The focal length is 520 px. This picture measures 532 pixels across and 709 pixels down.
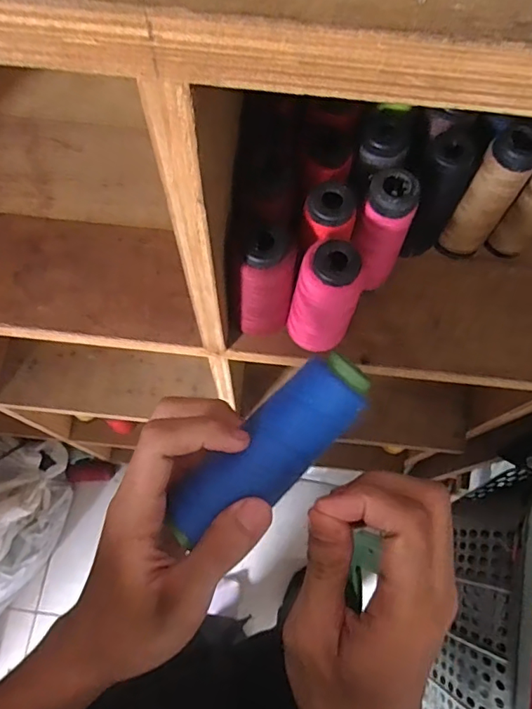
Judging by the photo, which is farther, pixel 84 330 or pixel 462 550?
pixel 462 550

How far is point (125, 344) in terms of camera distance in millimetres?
426

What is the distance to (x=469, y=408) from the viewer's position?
2.327ft

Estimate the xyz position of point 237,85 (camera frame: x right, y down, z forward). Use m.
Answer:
(-0.009, -0.087, 0.167)

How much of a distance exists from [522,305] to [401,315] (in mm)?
107

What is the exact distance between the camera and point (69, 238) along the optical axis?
441 millimetres

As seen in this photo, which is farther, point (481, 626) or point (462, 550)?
point (462, 550)

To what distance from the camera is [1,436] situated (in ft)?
3.49

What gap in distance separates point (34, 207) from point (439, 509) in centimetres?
41.1

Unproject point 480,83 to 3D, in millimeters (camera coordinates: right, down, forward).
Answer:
(66, -83, 159)

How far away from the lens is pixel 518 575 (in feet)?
1.75

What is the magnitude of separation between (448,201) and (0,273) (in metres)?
0.36

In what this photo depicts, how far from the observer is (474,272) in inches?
17.50

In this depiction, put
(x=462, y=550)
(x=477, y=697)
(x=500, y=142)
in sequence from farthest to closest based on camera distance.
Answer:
(x=462, y=550) > (x=477, y=697) > (x=500, y=142)

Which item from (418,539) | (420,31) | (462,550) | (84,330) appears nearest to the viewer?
(420,31)

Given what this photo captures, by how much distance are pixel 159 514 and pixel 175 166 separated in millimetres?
150

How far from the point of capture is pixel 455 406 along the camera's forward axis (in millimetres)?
706

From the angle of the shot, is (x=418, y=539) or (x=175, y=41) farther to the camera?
(x=418, y=539)

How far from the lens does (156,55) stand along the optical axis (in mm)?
160

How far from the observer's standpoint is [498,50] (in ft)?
0.49

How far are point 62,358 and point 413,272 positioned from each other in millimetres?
509

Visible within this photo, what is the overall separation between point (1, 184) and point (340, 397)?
1.242 feet

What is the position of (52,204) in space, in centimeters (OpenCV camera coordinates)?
(-18.7, -13.1, 45.4)
